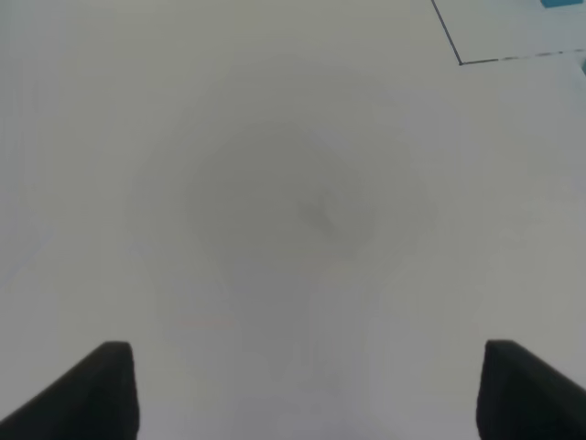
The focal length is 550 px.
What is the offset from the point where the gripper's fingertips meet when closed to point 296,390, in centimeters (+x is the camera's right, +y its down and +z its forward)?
(-0.5, 7.4, 22.6)

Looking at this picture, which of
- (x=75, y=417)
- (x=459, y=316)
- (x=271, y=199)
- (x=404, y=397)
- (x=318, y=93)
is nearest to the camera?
(x=75, y=417)

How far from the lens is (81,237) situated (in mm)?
409

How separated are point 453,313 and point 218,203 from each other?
0.19 m

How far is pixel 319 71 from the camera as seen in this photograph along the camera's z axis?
517 millimetres

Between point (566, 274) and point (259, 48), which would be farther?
point (259, 48)

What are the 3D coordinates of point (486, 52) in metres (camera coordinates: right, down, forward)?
(0.180, -0.163, 0.535)

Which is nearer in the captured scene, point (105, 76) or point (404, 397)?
point (404, 397)

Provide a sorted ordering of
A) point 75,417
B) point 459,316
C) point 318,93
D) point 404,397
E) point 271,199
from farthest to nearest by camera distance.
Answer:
point 318,93 → point 271,199 → point 459,316 → point 404,397 → point 75,417

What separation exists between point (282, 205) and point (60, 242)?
164 millimetres

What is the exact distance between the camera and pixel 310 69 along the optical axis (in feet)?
1.70

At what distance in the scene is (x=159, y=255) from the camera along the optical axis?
402 mm

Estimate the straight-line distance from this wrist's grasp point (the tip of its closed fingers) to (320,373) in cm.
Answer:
24.1

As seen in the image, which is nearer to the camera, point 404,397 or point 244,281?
point 404,397

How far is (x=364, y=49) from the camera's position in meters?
0.54

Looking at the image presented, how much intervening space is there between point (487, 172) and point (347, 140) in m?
0.12

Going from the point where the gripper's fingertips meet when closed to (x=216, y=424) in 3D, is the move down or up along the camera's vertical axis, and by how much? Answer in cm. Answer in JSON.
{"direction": "down", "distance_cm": 9.1}

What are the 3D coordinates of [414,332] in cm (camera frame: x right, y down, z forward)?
(7.8, 7.3, 37.3)

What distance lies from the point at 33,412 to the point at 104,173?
0.38m

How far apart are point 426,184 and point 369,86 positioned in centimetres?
11.9

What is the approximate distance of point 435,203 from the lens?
0.43 m

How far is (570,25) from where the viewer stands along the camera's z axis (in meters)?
0.56

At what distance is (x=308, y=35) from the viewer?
0.55 m

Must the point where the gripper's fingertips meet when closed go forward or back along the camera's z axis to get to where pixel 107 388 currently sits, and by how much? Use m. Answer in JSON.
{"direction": "back", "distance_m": 0.021}

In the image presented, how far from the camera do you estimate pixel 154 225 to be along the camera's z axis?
417 millimetres

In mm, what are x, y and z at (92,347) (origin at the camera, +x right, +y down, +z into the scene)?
(-132, 80, 362)

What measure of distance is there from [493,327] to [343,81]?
0.844 feet
